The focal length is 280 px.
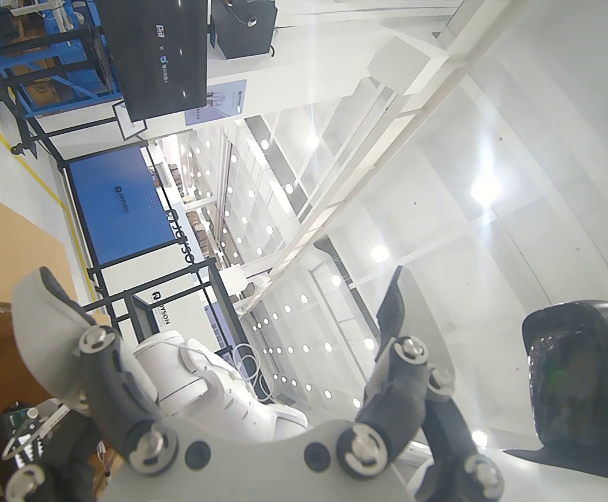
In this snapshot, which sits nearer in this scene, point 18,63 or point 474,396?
point 18,63

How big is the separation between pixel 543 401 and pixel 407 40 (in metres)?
4.513

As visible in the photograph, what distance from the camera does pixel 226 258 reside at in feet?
19.671

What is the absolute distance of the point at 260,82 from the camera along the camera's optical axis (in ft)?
11.540

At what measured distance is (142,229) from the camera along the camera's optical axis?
122.35 inches

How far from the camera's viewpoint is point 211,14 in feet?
9.267

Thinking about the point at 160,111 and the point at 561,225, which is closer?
the point at 160,111

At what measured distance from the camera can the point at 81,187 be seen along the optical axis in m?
3.020

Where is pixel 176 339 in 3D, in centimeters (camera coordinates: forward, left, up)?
(35.7, 17.2, -12.1)

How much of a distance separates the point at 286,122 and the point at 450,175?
9.580 ft

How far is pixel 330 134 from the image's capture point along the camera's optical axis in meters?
5.325

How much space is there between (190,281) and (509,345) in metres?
4.803

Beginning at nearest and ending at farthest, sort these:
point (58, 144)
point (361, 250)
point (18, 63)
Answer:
point (18, 63) < point (58, 144) < point (361, 250)

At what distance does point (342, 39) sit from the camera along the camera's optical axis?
3.585m

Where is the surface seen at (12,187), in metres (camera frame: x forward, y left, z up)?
(1.765, 2.233, 0.498)

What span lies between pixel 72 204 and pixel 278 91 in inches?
119.58

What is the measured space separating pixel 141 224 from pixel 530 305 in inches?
218.29

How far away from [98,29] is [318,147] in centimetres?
406.6

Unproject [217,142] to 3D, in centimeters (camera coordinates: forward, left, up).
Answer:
(526.8, 166.1, 210.2)

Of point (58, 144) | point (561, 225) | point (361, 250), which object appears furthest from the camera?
point (361, 250)

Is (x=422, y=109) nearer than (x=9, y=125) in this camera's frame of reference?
No

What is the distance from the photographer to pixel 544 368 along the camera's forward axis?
0.463 m

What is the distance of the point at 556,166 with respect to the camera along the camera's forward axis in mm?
3900
